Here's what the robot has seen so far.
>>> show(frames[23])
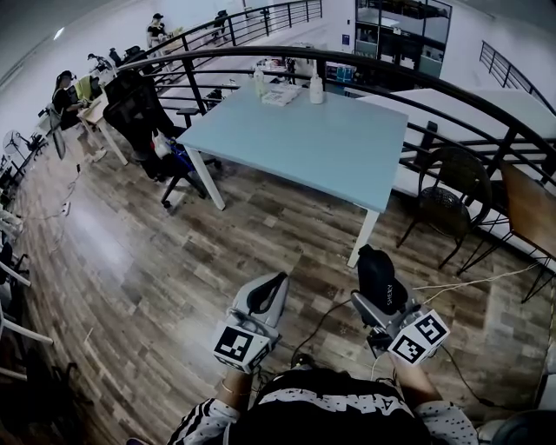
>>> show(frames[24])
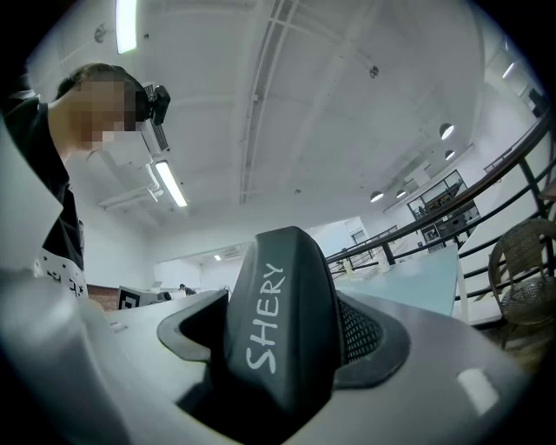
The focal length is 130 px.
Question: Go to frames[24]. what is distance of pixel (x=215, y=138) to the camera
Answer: 2.03 metres

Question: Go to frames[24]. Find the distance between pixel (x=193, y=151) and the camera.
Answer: 2.05 metres

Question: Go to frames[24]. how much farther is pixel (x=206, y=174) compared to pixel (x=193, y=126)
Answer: 1.02 metres

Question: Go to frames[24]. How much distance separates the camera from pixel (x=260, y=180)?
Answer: 3.63 metres

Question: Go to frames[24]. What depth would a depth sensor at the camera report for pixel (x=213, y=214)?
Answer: 3.66 metres

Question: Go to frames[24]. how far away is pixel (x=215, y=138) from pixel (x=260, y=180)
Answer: 1.75 metres

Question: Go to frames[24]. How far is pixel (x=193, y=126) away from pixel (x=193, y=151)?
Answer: 0.51 metres

